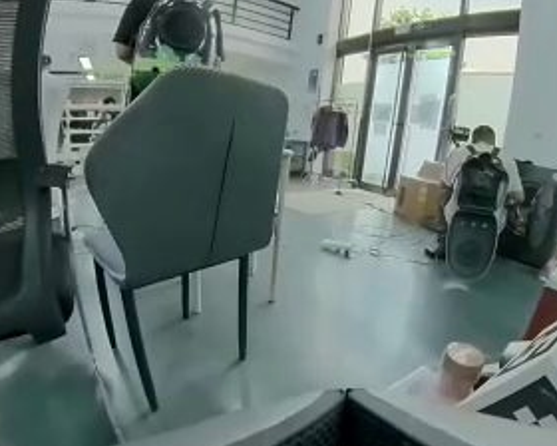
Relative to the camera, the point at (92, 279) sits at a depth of 1.37 meters.
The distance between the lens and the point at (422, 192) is 2.89 meters.
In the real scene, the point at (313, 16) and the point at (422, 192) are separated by 3.85 meters, point to point.
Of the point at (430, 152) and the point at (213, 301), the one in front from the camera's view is the point at (213, 301).
